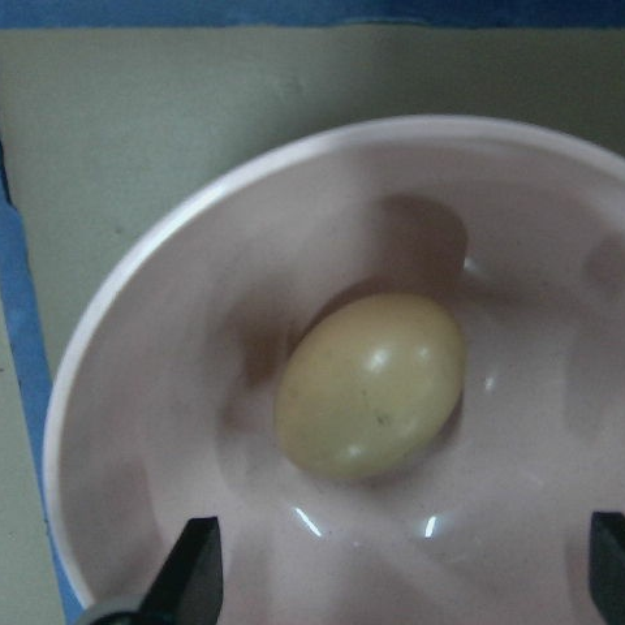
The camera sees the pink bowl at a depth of 15cm.
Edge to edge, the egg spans 6cm.
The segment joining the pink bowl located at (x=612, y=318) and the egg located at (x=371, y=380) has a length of 6cm.
